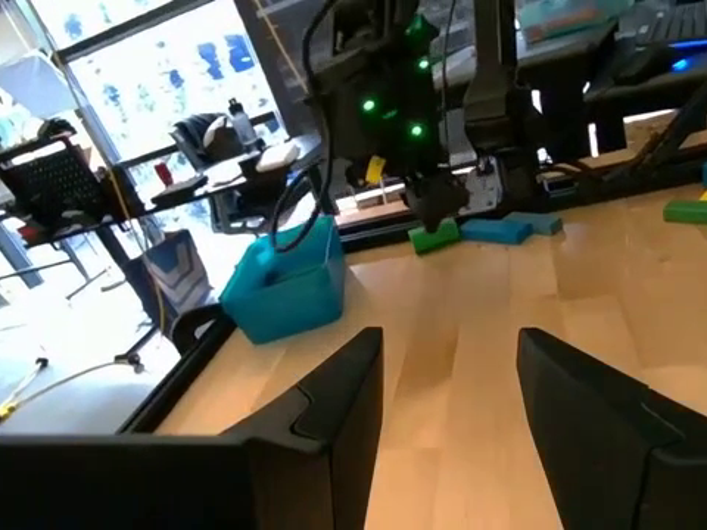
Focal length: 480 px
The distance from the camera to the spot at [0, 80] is 133 inches.
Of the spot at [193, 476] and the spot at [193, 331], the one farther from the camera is the spot at [193, 331].
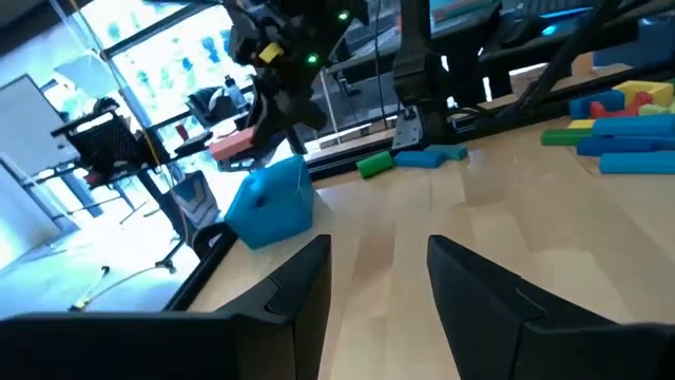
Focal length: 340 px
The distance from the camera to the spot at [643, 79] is 20 inches.
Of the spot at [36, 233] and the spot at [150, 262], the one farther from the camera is the spot at [36, 233].
